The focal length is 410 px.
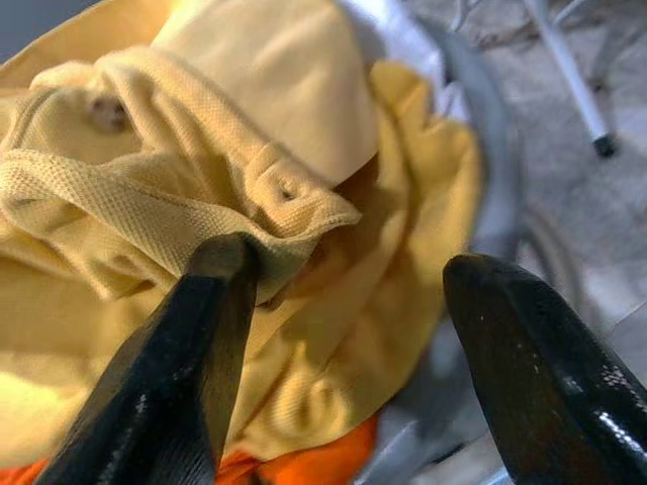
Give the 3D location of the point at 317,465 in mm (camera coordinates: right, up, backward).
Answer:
(-2, -61, -111)

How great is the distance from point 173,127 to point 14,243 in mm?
54

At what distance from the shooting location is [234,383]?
7.8 cm

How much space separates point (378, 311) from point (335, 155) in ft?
0.164

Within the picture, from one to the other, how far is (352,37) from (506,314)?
4.56 inches

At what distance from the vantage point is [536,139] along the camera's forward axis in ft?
2.750

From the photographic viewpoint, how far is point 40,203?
0.334ft

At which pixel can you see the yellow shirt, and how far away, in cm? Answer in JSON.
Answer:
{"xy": [253, 202], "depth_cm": 12.3}

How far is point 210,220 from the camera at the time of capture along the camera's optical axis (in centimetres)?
10.2

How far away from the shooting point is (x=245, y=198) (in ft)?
0.403

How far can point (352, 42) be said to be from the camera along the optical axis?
143 millimetres

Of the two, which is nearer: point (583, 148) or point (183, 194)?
point (183, 194)

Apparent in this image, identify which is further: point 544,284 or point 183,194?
point 183,194

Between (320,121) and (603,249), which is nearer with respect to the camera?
(320,121)

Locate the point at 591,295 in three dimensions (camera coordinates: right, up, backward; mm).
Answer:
(425, -87, -658)

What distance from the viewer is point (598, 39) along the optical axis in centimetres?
86.6

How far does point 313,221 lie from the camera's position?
0.110m
